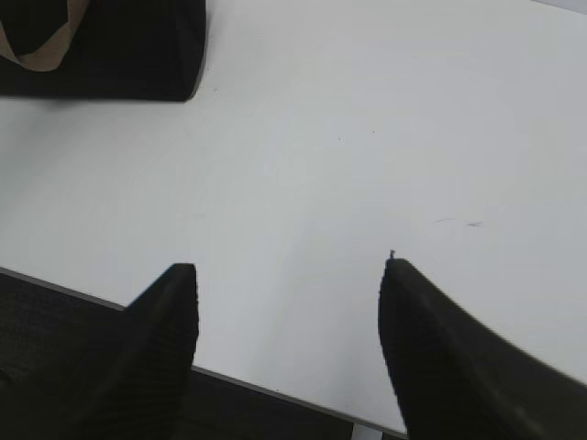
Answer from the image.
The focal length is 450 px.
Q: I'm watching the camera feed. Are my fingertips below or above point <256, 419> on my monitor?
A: above
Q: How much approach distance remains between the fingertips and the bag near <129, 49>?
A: 0.327 metres
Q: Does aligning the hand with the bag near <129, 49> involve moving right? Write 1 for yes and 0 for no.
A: 0
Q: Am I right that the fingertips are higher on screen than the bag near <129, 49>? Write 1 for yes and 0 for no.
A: 0
